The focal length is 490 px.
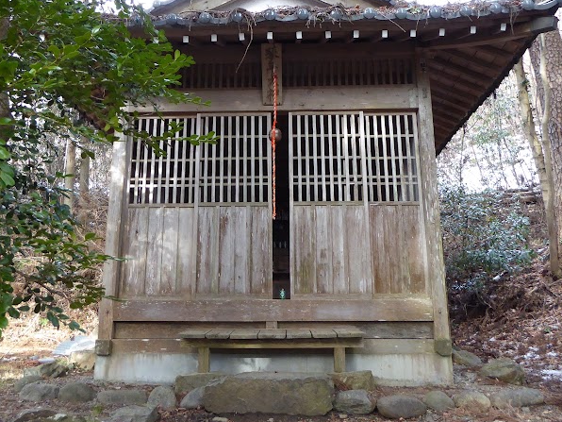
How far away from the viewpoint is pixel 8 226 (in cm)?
242

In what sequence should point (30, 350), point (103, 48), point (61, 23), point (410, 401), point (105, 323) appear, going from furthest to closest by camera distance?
1. point (30, 350)
2. point (105, 323)
3. point (410, 401)
4. point (103, 48)
5. point (61, 23)

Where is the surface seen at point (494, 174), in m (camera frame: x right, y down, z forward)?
(9.78, -1.70, 22.49)

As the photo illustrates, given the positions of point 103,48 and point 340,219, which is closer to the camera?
point 103,48

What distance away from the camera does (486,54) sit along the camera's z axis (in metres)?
5.95

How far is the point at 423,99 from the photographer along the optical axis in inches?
237

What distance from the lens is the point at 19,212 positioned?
261 cm

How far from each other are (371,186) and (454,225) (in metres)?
5.72

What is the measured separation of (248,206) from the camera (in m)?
5.94

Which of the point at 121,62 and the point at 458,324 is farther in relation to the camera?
the point at 458,324

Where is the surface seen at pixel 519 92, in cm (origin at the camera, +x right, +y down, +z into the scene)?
(466, -233, 954)

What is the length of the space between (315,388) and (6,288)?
134 inches

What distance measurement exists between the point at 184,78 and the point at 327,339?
3657 mm

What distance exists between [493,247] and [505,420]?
19.8 feet

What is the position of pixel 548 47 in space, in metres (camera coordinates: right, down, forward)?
(5.97, -3.65, 10.82)

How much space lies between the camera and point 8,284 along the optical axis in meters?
2.04

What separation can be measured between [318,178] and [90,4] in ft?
11.9

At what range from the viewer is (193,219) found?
19.4ft

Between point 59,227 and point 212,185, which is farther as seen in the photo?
point 212,185

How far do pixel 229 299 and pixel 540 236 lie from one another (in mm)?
10251

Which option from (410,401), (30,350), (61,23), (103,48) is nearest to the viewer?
(61,23)

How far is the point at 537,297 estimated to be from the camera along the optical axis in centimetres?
928

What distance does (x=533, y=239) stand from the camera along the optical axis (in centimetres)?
1279
